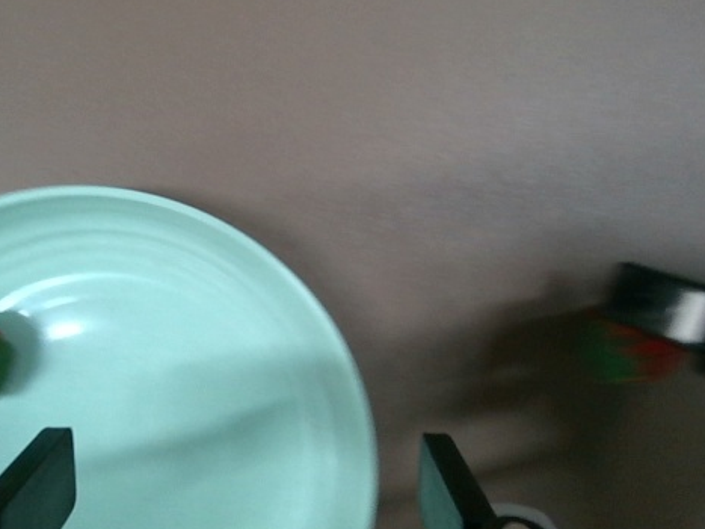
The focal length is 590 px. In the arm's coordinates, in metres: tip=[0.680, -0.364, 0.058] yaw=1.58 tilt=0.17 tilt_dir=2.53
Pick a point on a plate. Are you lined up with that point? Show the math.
Plate: at (200, 374)
Spot straight below the gripper: (242, 416)
Error right in the picture ≈ -0.016 m
Error up in the picture ≈ 0.016 m
Picture right, in the arm's axes = (cos(yaw), sin(yaw)) = (cos(1.58), sin(1.58)) = (-0.009, 1.000)
Picture up, in the arm's axes = (-sin(yaw), cos(yaw)) = (-1.000, -0.009)
Move = error right × picture right + error up × picture up = -0.016 × (-0.009, 1.000) + 0.016 × (-1.000, -0.009) = (-0.016, -0.016) m
Goal = tip + move = (0.680, -0.364) + (-0.016, -0.016) = (0.664, -0.380) m
Distance to move = √((-0.016)² + (-0.016)²) = 0.023 m
Lined up (within 0.02 m)? 0.023 ≥ 0.02, so no
